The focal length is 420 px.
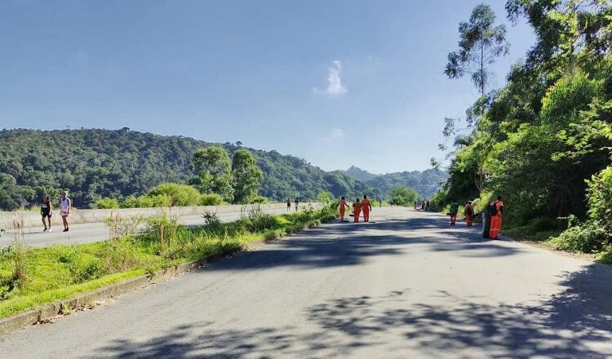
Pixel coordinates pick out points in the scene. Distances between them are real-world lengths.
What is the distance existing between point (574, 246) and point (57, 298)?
43.2 ft

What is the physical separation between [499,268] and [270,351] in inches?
264

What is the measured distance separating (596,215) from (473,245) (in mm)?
3479

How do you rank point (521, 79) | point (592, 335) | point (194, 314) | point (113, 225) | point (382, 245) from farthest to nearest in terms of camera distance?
point (521, 79) > point (382, 245) > point (113, 225) > point (194, 314) > point (592, 335)

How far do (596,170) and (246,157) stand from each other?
67554 mm

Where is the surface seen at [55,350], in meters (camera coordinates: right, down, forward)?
(-2.63, 1.79, 4.43)

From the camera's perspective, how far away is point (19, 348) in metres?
4.52

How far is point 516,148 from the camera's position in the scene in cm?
1911

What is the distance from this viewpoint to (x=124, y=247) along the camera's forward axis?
9.48 meters

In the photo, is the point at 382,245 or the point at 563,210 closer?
the point at 382,245

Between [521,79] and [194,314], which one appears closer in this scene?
[194,314]

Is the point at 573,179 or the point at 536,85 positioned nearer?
the point at 573,179

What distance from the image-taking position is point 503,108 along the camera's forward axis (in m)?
27.9

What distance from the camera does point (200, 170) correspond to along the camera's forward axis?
74.9m

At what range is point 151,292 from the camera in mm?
7125

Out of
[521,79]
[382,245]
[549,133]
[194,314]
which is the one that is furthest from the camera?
[521,79]

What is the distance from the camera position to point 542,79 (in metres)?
26.1

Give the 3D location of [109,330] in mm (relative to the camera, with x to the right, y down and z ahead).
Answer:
(-2348, 1811, 5059)

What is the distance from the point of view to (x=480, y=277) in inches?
320

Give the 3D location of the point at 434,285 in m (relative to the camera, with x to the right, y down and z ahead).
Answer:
(2.27, 1.86, 7.46)

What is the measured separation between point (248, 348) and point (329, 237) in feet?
40.4

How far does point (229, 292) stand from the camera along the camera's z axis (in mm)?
7012

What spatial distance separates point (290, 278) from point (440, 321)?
3470mm
